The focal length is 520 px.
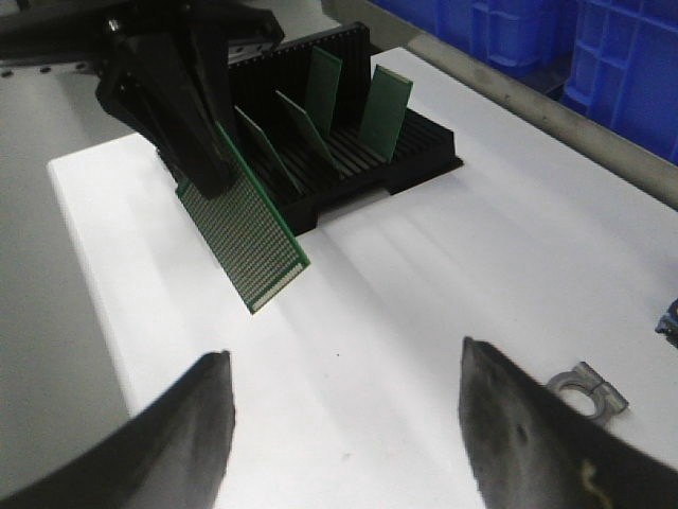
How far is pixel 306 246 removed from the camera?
476mm

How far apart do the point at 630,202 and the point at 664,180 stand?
34 mm

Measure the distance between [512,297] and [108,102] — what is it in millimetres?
325

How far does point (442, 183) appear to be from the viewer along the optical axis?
53.1cm

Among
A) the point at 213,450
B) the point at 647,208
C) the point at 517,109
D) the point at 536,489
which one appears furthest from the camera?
the point at 517,109

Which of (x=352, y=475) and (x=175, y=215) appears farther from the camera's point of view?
(x=175, y=215)

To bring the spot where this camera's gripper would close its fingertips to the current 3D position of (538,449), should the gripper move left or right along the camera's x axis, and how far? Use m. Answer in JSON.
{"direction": "right", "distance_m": 0.026}

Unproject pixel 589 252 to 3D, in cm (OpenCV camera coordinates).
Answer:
(22.0, 0.9, 45.5)

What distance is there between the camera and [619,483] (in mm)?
64

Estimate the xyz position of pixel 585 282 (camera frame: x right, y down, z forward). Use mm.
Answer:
(205, 33, 432)

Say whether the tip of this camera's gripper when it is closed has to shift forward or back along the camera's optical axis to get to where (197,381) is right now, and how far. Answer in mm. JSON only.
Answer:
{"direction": "back", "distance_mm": 20}

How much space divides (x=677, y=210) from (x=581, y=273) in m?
0.136

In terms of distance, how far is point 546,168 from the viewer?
54.1 cm

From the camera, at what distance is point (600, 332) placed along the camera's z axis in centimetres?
39.7

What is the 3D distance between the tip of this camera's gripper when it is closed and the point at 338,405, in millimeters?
261

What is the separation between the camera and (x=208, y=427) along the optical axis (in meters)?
0.097

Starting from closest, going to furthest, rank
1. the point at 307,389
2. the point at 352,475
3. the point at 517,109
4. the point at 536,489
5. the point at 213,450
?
the point at 536,489
the point at 213,450
the point at 352,475
the point at 307,389
the point at 517,109

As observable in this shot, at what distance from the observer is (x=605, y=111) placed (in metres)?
0.523

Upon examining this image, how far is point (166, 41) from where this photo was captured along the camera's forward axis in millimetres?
228

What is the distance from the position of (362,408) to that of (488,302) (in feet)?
0.452

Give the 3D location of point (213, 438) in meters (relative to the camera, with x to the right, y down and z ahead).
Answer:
(-0.023, 0.037, 0.099)

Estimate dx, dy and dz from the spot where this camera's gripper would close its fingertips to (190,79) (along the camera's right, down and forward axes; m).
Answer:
(-0.069, -0.106, 0.121)

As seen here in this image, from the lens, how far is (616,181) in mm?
519

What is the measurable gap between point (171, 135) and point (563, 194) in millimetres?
399

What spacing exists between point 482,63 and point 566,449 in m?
0.626

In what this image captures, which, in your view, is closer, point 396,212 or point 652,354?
point 652,354

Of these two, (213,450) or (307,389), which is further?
(307,389)
